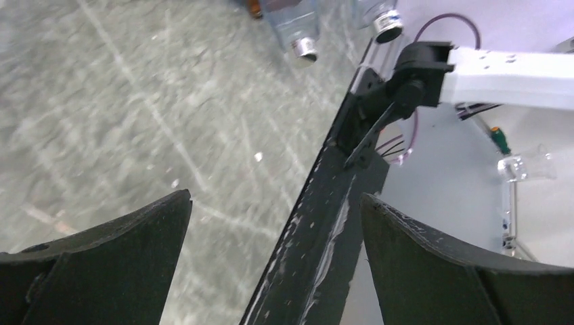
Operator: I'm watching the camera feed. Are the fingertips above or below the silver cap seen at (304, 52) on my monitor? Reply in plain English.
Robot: In the photo, the fingertips are below the silver cap seen at (304, 52).
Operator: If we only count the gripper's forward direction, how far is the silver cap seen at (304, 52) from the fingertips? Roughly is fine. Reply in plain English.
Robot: The approach depth from the fingertips to the silver cap seen at (304, 52) is about 23 cm.
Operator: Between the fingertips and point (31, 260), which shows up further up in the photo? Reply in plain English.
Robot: The fingertips are further up in the photo.
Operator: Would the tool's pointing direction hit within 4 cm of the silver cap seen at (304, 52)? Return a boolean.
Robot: false
